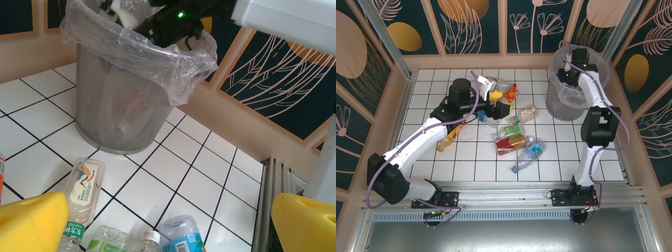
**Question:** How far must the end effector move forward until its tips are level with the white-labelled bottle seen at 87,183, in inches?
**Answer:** 7.9

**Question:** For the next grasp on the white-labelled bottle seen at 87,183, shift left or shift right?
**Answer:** left

